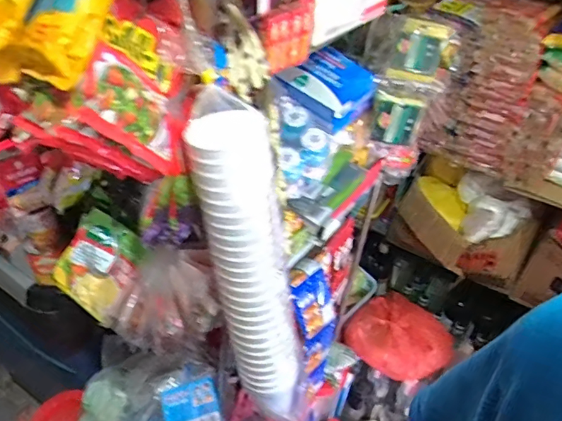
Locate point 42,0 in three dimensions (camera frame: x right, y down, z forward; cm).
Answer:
(-19.5, -17.2, 38.9)

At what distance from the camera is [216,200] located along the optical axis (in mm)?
467

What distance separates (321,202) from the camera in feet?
2.61

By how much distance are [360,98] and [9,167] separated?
56.9 centimetres

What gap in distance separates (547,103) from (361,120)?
1.362 ft

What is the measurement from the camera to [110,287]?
623 mm

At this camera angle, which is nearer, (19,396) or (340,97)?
(340,97)

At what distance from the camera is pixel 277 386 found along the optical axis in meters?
0.63

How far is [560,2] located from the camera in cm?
86.8

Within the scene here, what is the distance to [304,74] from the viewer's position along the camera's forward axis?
0.82 meters

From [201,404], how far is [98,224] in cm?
36.8

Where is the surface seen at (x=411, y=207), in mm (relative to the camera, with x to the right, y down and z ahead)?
(355, -9, 1356)

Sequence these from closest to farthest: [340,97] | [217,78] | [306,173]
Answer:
[217,78], [306,173], [340,97]

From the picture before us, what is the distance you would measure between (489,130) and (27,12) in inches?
37.33

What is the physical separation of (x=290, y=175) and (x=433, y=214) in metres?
0.70

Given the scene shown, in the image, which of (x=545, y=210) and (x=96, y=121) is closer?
(x=96, y=121)

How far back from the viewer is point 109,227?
2.139 ft

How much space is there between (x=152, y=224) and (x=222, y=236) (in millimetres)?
71

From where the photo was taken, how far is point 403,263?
167.4cm

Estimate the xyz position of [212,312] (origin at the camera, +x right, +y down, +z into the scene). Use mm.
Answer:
(-89, 131, 624)

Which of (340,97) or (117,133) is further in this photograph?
(340,97)

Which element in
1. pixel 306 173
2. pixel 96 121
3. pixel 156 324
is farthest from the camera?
pixel 306 173

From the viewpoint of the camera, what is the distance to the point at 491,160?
1113 mm
